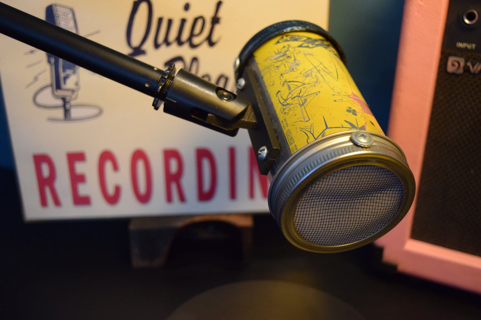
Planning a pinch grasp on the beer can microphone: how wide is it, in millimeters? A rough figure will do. 65mm.
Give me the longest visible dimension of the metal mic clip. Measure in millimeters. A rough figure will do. 58mm.
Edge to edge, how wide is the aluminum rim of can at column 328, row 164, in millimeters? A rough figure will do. 70mm.
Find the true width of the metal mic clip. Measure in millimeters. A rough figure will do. 23mm.
